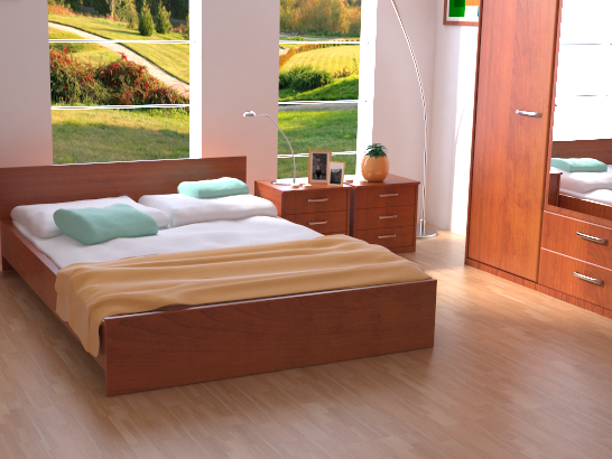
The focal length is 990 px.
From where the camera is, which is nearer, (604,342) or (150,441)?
(150,441)

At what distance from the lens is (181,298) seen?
3718 mm

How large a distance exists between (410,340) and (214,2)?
103 inches

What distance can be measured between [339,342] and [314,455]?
2.94 ft

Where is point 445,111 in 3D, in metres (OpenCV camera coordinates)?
(0.91, -0.77, 6.54)

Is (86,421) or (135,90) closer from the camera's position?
(86,421)

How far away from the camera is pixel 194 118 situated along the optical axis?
601cm

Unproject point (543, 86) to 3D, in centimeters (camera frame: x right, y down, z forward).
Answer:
(118, -71, 500)

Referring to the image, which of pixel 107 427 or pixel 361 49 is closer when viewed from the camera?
pixel 107 427

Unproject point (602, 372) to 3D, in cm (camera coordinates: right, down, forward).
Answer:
(118, 57, 398)

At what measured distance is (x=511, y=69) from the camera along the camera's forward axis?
5.21 metres

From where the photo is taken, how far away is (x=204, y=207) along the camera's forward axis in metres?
5.19

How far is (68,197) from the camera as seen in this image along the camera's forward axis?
5.39 metres

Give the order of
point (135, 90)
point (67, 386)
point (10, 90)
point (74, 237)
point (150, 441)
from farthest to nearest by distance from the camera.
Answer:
point (135, 90)
point (10, 90)
point (74, 237)
point (67, 386)
point (150, 441)

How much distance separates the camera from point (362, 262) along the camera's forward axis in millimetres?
4331

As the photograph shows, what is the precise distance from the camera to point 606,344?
4336 millimetres

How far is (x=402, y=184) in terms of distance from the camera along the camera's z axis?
582 cm

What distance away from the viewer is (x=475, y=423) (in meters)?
3.45

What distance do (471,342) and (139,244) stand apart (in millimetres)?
1570

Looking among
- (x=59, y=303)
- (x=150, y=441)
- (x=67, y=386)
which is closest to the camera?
(x=150, y=441)

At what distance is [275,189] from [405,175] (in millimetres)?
1408

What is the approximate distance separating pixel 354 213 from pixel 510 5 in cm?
143

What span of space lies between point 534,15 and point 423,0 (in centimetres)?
155
